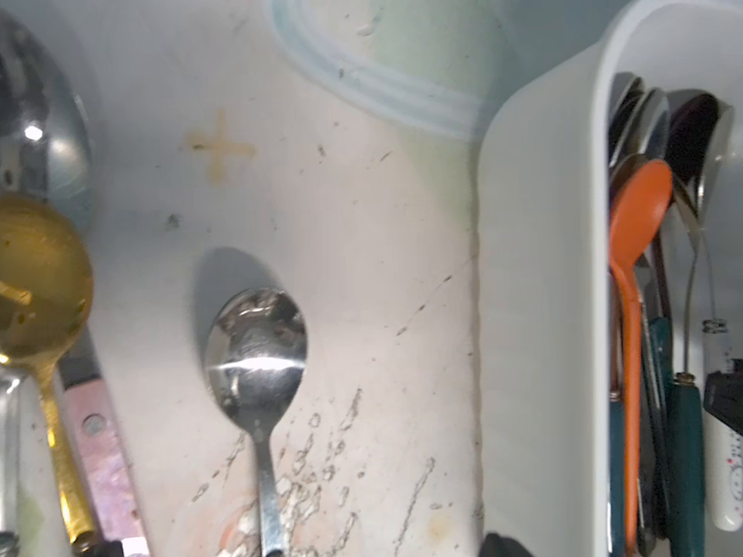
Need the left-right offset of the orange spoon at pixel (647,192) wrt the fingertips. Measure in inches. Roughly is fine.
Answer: Right 6 inches
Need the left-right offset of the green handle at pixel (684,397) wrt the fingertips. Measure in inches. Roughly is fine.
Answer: Right 7 inches
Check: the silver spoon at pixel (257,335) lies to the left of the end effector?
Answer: Yes
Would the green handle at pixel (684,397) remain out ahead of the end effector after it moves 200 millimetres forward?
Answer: No
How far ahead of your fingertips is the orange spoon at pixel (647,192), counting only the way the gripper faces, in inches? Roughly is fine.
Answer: 5 inches
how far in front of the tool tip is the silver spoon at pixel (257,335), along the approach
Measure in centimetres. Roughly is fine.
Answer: 6 centimetres
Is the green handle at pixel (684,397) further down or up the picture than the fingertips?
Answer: Up
